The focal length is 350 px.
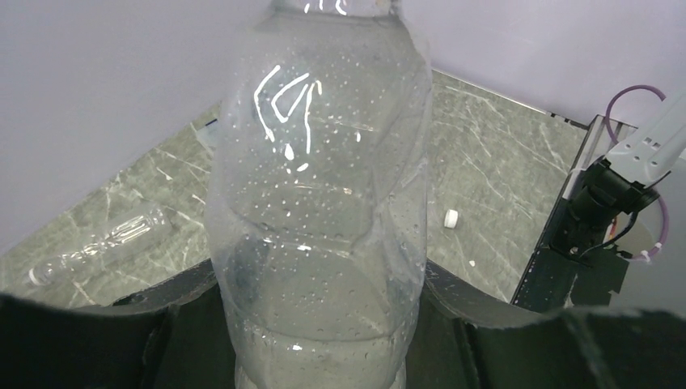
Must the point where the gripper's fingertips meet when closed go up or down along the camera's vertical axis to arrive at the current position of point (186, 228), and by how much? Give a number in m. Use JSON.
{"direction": "down", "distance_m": 0.038}

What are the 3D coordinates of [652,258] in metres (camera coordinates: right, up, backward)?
(0.499, -0.098, -0.555)

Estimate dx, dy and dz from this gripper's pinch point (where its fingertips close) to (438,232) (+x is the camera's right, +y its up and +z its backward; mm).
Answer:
(169, -42, -440)

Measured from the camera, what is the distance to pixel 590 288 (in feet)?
1.720

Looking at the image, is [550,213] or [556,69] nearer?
[550,213]

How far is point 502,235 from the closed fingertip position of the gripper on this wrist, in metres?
0.518

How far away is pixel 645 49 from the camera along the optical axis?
2.078 ft

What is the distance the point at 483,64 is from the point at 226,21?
59.0 cm

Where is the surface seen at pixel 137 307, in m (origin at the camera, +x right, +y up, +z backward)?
(-0.041, -0.022, -0.070)

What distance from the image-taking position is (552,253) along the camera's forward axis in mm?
561

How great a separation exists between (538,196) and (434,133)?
0.765 feet

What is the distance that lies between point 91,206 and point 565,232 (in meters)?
0.828

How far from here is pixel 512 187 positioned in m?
0.645

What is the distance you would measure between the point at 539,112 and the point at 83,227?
93.3 cm

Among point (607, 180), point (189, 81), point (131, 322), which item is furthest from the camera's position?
point (189, 81)

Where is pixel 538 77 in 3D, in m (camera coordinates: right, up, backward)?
(0.441, 0.268, -0.779)

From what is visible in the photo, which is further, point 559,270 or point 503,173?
point 503,173

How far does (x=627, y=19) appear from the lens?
0.619 m

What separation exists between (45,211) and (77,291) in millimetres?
172

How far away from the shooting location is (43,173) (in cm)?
57.0

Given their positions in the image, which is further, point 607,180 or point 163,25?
point 163,25

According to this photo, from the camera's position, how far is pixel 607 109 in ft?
2.418

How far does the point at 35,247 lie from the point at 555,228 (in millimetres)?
870

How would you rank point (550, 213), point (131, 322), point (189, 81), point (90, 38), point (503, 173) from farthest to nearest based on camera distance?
point (189, 81) > point (503, 173) > point (550, 213) > point (90, 38) > point (131, 322)

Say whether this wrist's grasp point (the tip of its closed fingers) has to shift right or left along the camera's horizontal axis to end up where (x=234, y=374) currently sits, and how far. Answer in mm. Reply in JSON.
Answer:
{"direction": "left", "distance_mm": 27}

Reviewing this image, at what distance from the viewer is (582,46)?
688 mm

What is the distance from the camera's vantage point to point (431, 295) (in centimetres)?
8.4
